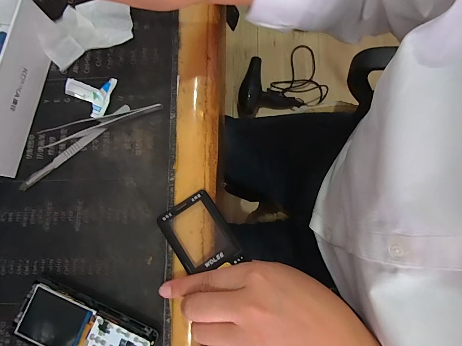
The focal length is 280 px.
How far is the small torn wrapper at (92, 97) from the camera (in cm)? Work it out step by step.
Endpoints: (64, 85), (116, 85)
Actual size ≈ 5.4 cm
Apparent size = 116 - 64 = 52 px
Distance from the camera = focal length · actual size / apparent size = 280 · 5.4 / 52 = 29.1 cm
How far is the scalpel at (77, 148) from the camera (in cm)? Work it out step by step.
Endpoints: (19, 188), (126, 104)
Actual size ≈ 13.9 cm
Apparent size = √((126 - 19)² + (188 - 104)²) = 136 px
Distance from the camera = focal length · actual size / apparent size = 280 · 13.9 / 136 = 28.6 cm
